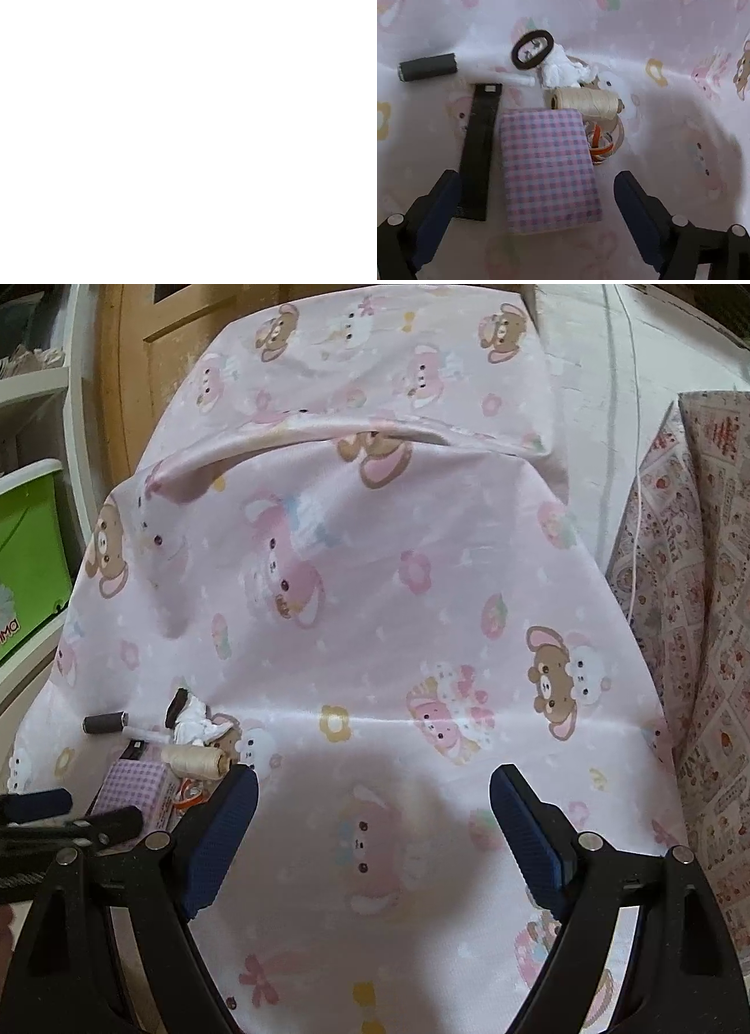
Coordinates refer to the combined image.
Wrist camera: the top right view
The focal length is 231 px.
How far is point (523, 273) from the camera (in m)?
0.112
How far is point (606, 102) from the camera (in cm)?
16.2
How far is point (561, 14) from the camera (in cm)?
18.2
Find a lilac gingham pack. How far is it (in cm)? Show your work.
Pixel: (549, 178)
Endpoints: (502, 173), (593, 166)
Size in pixels = √((593 − 502)² + (173 − 166)²) = 91 px
Actual size ≈ 5.1 cm
Distance from the camera = focal length × actual size ÷ size in pixels = 231 × 5.1 ÷ 91 = 12.9 cm
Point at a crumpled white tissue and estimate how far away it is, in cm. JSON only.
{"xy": [561, 71], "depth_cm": 17.6}
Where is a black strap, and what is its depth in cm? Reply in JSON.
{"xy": [479, 150], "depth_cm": 14.8}
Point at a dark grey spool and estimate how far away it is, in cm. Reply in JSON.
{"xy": [427, 67], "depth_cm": 16.8}
